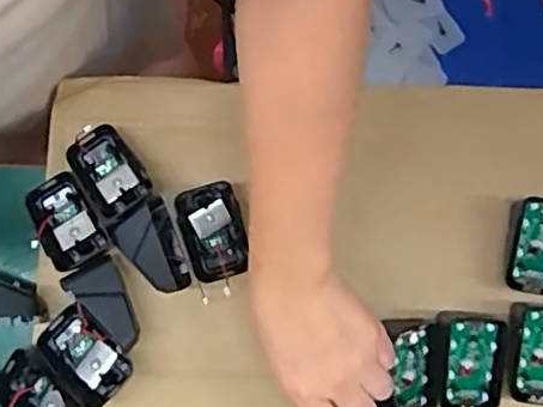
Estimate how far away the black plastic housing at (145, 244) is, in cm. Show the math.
Edges: (132, 207), (175, 292)
Real size ≈ 6.8 cm
Size in the image = √((175 − 132)² + (292 − 207)²) = 95 px
Focal length ≈ 690 px
Distance from the camera = focal length × real size ÷ size in the image = 690 × 6.8 ÷ 95 = 49.4 cm
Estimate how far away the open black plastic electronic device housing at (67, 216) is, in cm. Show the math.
Edges: (41, 183), (85, 263)
Real size ≈ 6.6 cm
Size in the image = √((85 − 41)² + (263 − 183)²) = 91 px
Distance from the camera = focal length × real size ÷ size in the image = 690 × 6.6 ÷ 91 = 50.0 cm
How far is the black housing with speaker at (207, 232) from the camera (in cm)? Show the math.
Edges: (199, 186), (229, 278)
Real size ≈ 7.2 cm
Size in the image = √((229 − 199)² + (278 − 186)²) = 97 px
Distance from the camera = focal length × real size ÷ size in the image = 690 × 7.2 ÷ 97 = 51.2 cm
